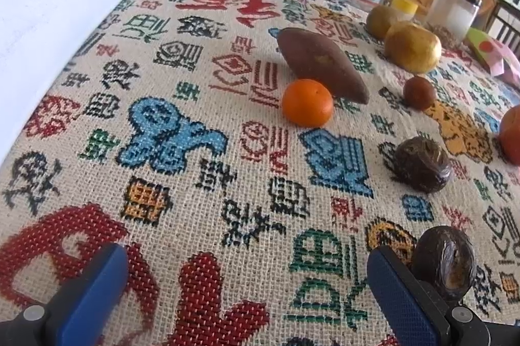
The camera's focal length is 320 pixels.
If this photo were rotated 180 degrees, would the small orange @ 307,103 end up to the right or left of the dark wrinkled fruit @ 444,269? Answer in JSON. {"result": "right"}
To carry the small orange @ 307,103 over to the yellowish round fruit @ 412,46, should the arm head toward the left side of the frame? Answer in JSON. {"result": "no"}
After mirroring the image horizontally, which of the two has the larger x coordinate, the small brown fruit @ 418,92 or the sweet potato? Answer in JSON. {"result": "the sweet potato"}
Imagine a barrier running down the right edge of the frame. Which would be nearer to it sideways, the sweet potato or the dark wrinkled fruit @ 444,269? Answer in JSON. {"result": "the dark wrinkled fruit"}
Does the sweet potato fall short of being as far from the camera as the dark wrinkled fruit @ 444,269? Answer in JSON. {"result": "no"}
Turn the image upside down: which of the sweet potato or the dark wrinkled fruit @ 444,269 would now appear lower? Answer in JSON. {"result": "the sweet potato"}
